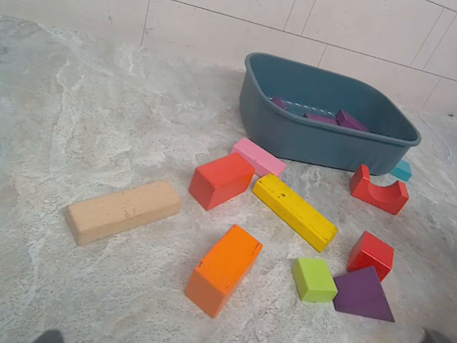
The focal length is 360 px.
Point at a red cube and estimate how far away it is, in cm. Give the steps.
Pixel: (370, 255)
Opposite edges: (351, 249), (393, 262)
Apparent size = √((393 - 351)² + (262 - 249)²) = 44 px
Physical size ≈ 4.1 cm
Distance from the camera = focal length × physical size / apparent size = 360 × 4.1 / 44 = 33.5 cm
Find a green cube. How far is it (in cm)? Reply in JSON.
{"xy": [313, 279], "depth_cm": 31.5}
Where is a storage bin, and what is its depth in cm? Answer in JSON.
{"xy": [329, 145], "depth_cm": 47.2}
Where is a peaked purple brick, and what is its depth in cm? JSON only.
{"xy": [360, 295], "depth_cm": 31.9}
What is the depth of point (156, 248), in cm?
30.1
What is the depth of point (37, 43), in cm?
49.0
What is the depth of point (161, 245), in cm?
30.5
